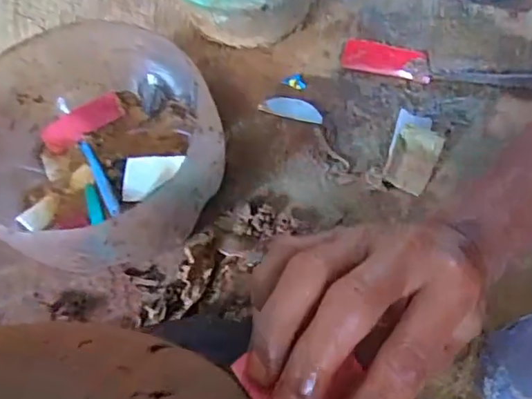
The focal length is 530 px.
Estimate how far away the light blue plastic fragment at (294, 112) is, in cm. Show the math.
Edges: (258, 104), (323, 119)
Real size: about 8.0 cm
Apparent size = sqrt((323 - 258)^2 + (119 - 104)^2) = 67 px
Depth = focal length * real size / apparent size = 530 * 8.0 / 67 = 63.3 cm
